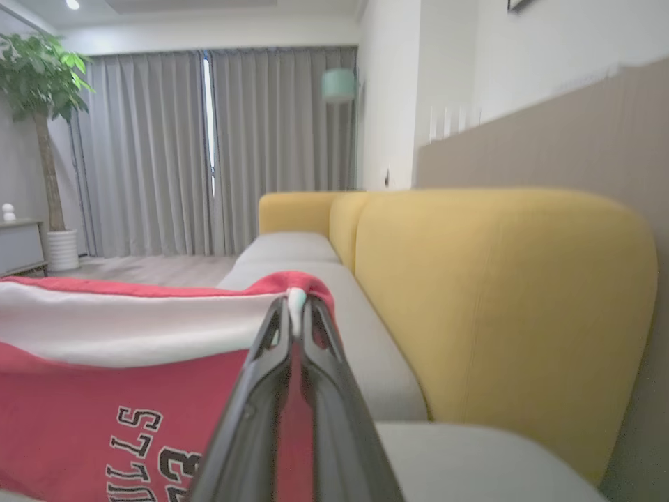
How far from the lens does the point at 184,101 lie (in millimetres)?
3430

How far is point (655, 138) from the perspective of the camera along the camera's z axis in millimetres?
617

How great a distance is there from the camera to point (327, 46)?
11.310ft

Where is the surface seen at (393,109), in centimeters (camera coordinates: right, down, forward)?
(34.5, -84.1, 218.4)

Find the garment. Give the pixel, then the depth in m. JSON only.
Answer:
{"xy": [54, 376], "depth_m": 0.131}

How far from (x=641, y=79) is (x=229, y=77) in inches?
138.37

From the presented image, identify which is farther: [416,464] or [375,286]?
[375,286]

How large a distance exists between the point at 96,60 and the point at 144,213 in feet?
5.168

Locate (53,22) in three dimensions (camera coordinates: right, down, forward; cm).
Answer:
(-267.9, -220.8, 306.0)

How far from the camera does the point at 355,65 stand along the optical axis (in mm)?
3553

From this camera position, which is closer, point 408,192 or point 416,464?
point 416,464

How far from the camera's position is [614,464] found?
24.12 inches

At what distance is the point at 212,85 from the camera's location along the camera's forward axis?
3.439m

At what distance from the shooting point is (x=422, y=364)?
0.697 m

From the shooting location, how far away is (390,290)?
3.218 ft

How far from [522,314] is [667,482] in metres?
0.345

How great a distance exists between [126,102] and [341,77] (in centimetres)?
219.7

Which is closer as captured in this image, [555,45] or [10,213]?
[555,45]
